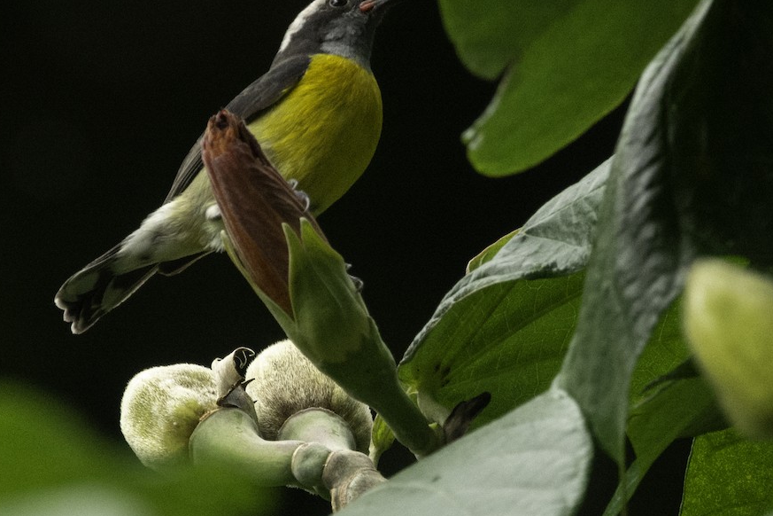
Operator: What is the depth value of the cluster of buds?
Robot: 40.9cm.
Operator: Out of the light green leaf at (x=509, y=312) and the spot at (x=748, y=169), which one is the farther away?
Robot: The light green leaf at (x=509, y=312).
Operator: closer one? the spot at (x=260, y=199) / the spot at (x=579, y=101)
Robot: The spot at (x=579, y=101).
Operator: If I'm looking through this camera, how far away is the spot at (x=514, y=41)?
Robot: 29.1cm.
